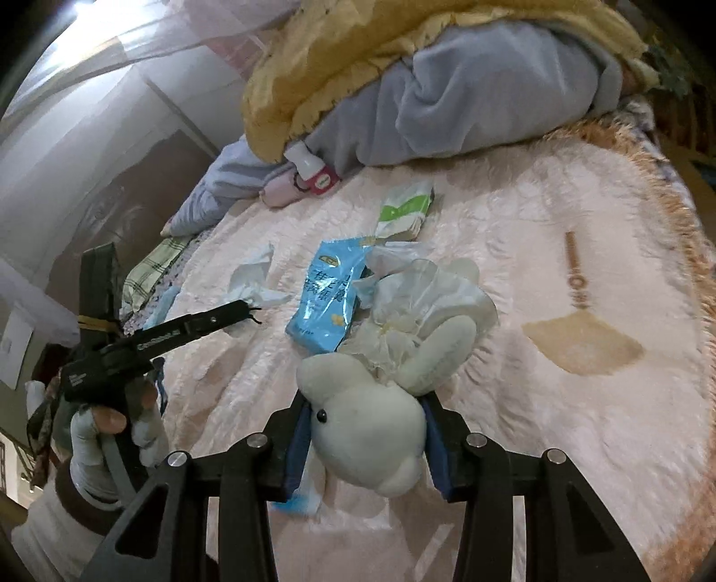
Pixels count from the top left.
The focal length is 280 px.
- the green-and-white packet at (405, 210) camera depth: 25.1 centimeters
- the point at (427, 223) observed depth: 24.7 centimeters
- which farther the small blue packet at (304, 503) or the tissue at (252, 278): the tissue
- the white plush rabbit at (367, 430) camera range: 8.6 centimeters
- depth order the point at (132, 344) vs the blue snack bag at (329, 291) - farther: the blue snack bag at (329, 291)
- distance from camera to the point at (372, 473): 8.4 centimeters
